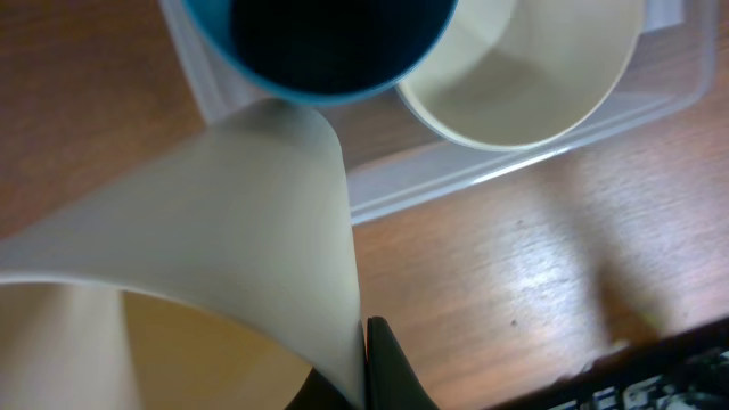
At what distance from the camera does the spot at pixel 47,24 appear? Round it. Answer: Measured from the camera, the spot at pixel 47,24 is 28 centimeters away.
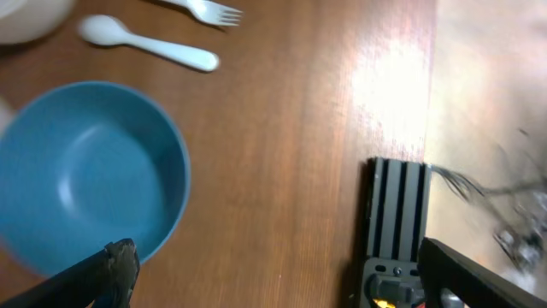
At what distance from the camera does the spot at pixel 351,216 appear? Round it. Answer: Measured from the camera, the spot at pixel 351,216 is 30 centimeters away.
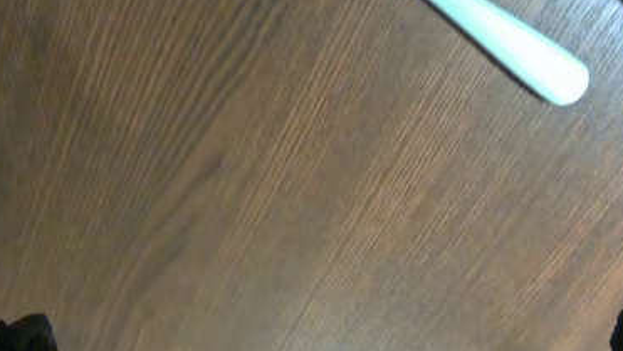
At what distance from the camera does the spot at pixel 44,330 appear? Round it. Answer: Measured from the camera, the spot at pixel 44,330 is 10 centimeters away.
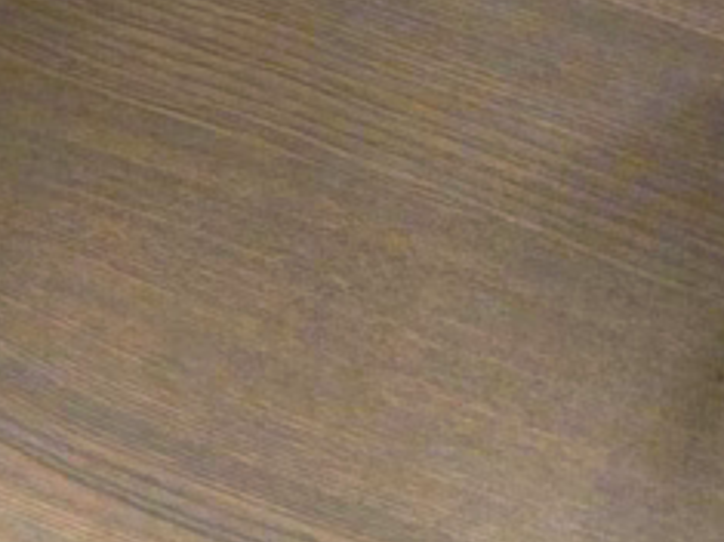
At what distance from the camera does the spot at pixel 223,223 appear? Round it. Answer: Measured from the camera, the spot at pixel 223,223 is 43 centimeters away.
